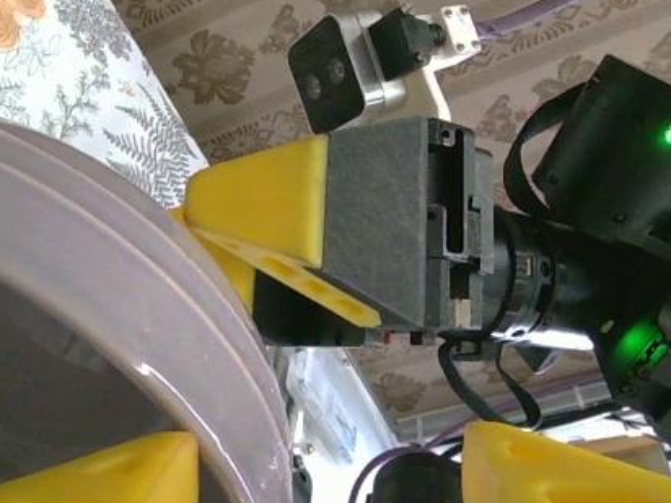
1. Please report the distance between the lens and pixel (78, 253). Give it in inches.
3.5
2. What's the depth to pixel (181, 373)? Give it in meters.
0.093
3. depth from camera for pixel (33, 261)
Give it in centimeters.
8.3
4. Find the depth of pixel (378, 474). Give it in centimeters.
38.5
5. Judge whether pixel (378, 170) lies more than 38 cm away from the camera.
no
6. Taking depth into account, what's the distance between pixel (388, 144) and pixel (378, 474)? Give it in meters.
0.268
